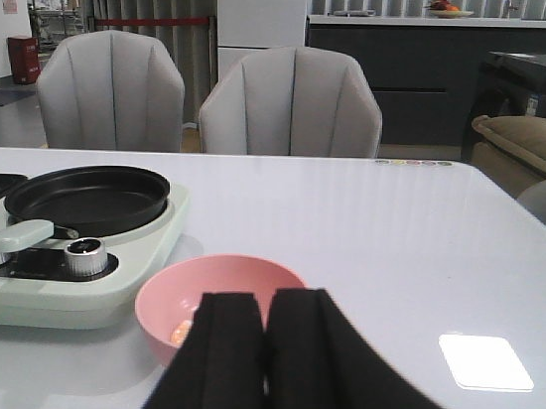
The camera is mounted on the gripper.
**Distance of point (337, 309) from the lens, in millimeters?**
Roughly 102 millimeters from the viewpoint.

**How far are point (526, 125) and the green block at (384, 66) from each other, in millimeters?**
The camera can't see the green block from here.

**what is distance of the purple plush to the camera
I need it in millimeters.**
This photo doesn't show any purple plush.

